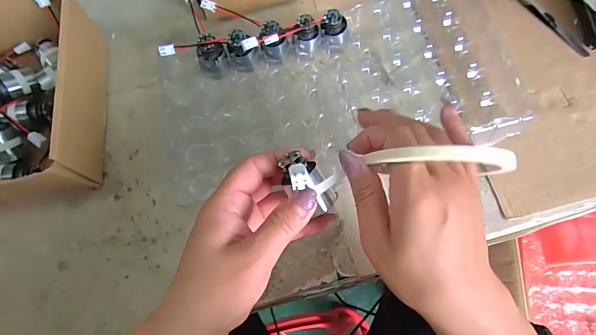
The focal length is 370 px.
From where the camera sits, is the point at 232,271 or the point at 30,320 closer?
the point at 232,271

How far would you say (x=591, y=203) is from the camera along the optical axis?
0.339 m

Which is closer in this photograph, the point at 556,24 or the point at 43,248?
the point at 43,248

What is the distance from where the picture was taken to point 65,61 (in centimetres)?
34.0

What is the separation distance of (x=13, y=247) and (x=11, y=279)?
0.028 metres

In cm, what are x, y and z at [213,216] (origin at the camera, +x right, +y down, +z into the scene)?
(-5.2, 3.1, 23.7)

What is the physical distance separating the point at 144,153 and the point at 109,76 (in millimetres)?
101

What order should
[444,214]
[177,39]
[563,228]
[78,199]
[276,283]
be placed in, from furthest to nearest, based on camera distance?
1. [563,228]
2. [177,39]
3. [78,199]
4. [276,283]
5. [444,214]

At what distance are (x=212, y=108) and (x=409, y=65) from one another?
211mm

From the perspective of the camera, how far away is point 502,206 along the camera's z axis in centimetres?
33.9

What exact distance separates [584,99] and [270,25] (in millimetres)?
328

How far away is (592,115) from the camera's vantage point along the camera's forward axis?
1.195 feet

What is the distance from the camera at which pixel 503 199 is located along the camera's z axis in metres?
0.340

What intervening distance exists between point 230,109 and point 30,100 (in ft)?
0.623

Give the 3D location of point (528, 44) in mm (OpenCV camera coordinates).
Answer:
(249, -133, 390)

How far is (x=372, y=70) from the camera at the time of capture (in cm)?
39.8

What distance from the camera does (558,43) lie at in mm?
390

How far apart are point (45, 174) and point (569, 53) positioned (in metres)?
0.511

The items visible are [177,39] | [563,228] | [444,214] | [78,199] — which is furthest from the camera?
[563,228]

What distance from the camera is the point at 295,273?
13.17 inches

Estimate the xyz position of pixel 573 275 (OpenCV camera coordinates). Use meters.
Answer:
(0.600, 0.235, 0.779)

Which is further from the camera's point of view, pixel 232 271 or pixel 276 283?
pixel 276 283

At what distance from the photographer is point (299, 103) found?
1.251ft
